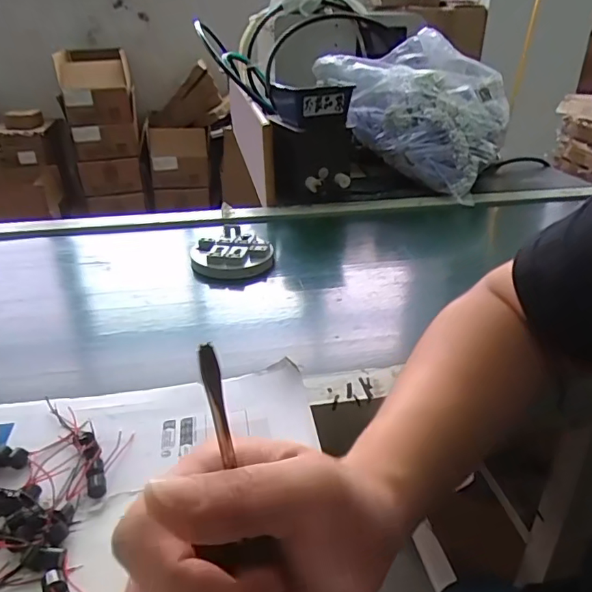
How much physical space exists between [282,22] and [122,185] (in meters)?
1.471

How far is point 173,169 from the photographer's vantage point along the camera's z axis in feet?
7.885

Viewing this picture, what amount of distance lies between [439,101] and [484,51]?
1828mm

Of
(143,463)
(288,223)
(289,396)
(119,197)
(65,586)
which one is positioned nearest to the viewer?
(65,586)

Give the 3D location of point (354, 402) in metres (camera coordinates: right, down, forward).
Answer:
(0.047, 0.085, 0.418)

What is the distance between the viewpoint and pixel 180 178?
2463 mm

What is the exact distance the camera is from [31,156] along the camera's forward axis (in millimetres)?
2257

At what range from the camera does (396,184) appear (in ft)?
2.957

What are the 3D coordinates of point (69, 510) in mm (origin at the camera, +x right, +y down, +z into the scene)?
(-139, 131, 318)

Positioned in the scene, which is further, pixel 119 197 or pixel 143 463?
pixel 119 197

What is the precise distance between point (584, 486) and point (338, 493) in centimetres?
45.2

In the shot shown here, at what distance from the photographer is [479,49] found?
239.2 cm

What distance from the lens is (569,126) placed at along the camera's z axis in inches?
49.77

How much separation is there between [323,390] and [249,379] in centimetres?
6.2

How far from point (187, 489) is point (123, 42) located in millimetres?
2720

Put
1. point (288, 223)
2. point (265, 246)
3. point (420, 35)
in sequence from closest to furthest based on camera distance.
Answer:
point (265, 246) < point (288, 223) < point (420, 35)

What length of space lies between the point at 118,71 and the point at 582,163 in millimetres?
1904

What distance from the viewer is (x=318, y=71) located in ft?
3.461

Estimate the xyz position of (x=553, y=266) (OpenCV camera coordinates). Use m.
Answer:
(0.155, -0.018, 0.313)

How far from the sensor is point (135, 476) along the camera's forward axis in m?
0.347

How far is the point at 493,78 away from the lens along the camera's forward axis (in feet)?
3.069

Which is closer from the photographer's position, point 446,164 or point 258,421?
point 258,421

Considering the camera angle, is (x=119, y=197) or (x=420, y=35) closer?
(x=420, y=35)
